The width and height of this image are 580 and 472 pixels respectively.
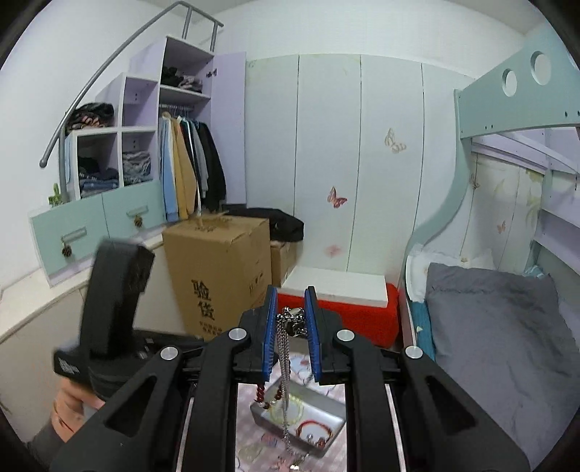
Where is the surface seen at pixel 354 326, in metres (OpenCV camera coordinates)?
(0.377, 0.515, 1.179)

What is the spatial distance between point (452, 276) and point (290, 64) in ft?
5.31

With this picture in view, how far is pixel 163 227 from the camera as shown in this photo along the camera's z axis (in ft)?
3.55

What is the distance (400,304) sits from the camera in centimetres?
123.6

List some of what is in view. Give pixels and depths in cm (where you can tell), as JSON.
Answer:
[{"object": "silver necklace", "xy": [284, 349]}, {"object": "white board", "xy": [343, 288], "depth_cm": 128.3}, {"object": "grey metal tray", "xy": [326, 432]}]

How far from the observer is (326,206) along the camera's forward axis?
54.91 inches

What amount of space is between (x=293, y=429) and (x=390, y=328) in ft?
3.39

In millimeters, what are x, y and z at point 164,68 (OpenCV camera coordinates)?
(-744, -1010, 897)

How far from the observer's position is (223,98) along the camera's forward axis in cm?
126.8

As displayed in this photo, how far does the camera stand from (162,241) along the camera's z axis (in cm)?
98.8

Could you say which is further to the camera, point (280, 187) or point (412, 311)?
point (280, 187)

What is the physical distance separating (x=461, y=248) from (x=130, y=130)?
2025 mm

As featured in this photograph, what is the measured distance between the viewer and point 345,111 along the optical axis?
1.16m

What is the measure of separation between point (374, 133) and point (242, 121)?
33.17 inches

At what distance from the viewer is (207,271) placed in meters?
0.91

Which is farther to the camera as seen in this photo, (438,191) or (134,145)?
(438,191)

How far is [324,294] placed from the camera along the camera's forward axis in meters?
1.23

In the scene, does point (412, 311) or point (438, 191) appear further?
point (438, 191)
